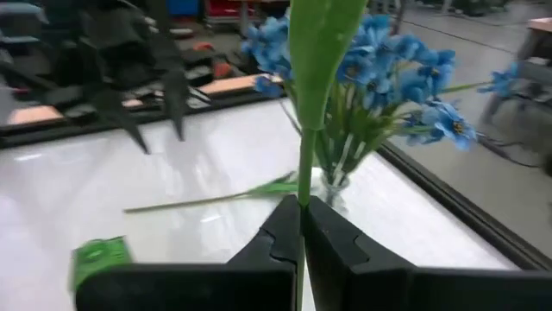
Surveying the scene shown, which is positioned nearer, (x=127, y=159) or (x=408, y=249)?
(x=408, y=249)

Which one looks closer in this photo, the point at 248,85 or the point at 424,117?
the point at 424,117

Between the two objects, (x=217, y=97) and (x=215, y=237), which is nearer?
(x=215, y=237)

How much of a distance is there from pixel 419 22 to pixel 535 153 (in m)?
3.382

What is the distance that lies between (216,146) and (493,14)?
564.2 cm

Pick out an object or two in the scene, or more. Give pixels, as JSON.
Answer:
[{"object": "green flower stem", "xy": [305, 168]}]

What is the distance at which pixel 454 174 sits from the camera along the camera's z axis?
6.206ft

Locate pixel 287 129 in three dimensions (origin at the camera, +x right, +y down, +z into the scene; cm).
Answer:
(2.4, -6.5, 66.4)

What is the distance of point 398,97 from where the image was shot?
0.255 meters

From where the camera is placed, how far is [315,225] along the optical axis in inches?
3.22

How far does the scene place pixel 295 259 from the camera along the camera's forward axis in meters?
0.060

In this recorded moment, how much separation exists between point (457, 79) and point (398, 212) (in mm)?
3324

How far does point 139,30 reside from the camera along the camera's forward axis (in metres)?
0.292

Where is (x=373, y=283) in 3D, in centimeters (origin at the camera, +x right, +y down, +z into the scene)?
(1.7, 2.2, 4.8)

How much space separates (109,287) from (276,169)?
20.08 inches

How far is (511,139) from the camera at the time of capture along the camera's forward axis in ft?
7.150

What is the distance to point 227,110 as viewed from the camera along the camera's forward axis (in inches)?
28.43

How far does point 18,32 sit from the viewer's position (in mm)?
1890
